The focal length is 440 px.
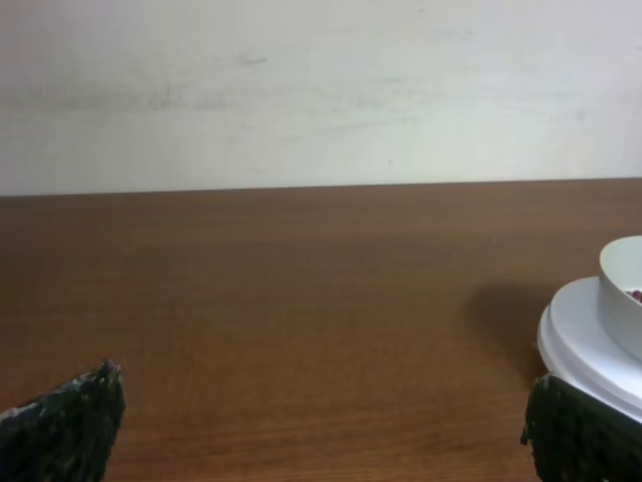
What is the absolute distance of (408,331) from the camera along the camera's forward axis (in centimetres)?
36.3

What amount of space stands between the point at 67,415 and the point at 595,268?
1.602 feet

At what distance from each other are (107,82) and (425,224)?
43.8cm

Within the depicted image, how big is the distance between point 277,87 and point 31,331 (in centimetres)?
38.6

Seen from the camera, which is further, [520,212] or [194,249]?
[520,212]

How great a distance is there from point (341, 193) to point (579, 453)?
0.54m

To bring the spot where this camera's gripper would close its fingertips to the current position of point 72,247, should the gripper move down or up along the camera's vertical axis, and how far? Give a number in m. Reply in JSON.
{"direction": "up", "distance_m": 0.027}

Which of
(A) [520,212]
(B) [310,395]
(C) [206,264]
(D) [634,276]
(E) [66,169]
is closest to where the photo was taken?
(B) [310,395]

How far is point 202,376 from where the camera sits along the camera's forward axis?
0.32 meters

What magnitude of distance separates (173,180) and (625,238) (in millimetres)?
539

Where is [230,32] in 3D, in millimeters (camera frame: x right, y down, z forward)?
(-110, -254, 532)

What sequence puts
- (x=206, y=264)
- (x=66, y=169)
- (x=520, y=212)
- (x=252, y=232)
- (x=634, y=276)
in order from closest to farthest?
(x=634, y=276) < (x=206, y=264) < (x=252, y=232) < (x=520, y=212) < (x=66, y=169)

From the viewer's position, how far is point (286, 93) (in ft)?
1.86

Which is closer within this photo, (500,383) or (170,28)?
(500,383)

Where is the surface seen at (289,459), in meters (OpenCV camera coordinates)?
(-0.019, 0.134, 0.265)

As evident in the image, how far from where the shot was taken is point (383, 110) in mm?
585

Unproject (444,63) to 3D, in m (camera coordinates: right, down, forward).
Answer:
(0.161, -0.230, 0.558)

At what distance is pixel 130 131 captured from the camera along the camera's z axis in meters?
0.58

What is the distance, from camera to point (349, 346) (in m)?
0.35

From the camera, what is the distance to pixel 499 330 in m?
0.36

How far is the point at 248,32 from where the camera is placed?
53.3 cm

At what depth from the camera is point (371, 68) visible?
558 mm

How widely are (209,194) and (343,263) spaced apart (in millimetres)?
254

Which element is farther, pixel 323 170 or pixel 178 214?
pixel 323 170

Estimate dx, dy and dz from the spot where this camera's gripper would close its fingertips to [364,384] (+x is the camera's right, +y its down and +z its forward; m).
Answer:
(0.030, 0.070, 0.219)

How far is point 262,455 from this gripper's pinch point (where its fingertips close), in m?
0.20

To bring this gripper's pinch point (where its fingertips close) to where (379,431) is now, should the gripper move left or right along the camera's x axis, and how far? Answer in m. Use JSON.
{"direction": "right", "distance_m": 0.036}
